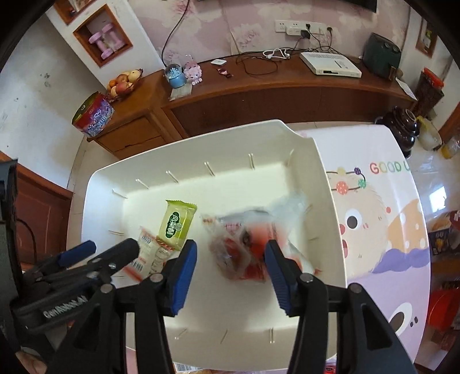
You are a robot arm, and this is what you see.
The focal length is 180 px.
Figure out the length of the nut packet located at (179,213).
A) 20.6 centimeters
B) 11.5 centimeters
C) 6.5 centimeters
Answer:
C) 6.5 centimeters
